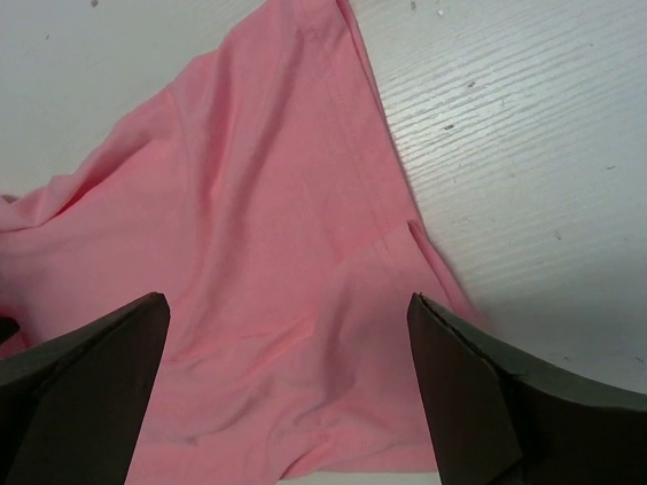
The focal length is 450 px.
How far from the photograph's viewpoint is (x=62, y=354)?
0.09m

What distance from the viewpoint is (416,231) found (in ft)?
0.78

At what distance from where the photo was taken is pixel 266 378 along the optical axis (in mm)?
288

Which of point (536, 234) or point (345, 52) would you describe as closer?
point (536, 234)

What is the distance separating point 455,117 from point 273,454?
236 mm

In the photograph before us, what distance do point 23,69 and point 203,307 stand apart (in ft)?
0.82

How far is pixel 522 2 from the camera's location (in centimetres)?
21.0

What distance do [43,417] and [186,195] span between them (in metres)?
0.23

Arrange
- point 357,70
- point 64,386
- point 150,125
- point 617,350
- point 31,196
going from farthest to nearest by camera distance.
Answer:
1. point 31,196
2. point 150,125
3. point 357,70
4. point 617,350
5. point 64,386

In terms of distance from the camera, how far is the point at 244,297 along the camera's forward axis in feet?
0.95

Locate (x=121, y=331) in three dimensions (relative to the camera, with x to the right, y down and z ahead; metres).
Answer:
(-0.051, 0.022, 0.110)

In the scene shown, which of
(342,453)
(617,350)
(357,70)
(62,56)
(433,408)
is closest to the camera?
(433,408)

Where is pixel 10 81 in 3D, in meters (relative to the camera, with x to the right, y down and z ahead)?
(-0.260, -0.133, 0.363)

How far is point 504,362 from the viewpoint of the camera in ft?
0.29

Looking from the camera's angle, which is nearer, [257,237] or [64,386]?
[64,386]

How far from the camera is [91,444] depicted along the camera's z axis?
9.4 cm

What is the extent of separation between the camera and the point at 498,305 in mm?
229

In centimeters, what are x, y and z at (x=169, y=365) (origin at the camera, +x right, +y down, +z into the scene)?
(-11.3, 9.0, 32.1)

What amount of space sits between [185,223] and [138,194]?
0.04 meters

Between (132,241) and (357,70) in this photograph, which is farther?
(132,241)

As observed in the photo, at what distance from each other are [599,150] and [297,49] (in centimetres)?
16.2

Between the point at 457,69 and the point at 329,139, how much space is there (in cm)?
7.4

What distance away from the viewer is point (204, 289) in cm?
30.1
